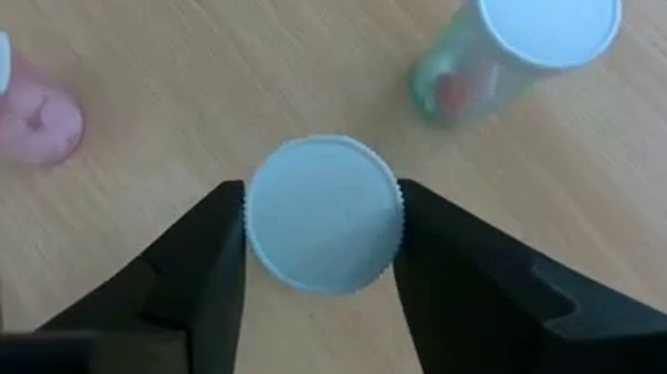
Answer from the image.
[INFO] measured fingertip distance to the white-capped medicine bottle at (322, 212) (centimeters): 1.9
